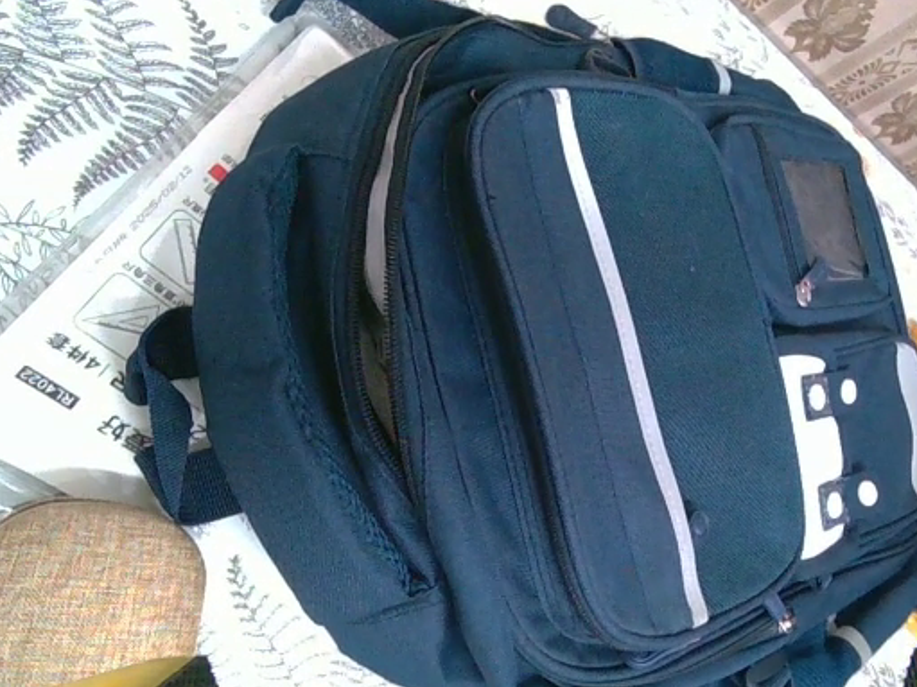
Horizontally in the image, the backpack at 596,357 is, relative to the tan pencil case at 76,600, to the right.
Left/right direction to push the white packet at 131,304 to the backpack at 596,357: right.
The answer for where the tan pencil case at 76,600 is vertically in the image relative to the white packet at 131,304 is down.
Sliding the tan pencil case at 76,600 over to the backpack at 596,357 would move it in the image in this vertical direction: up.
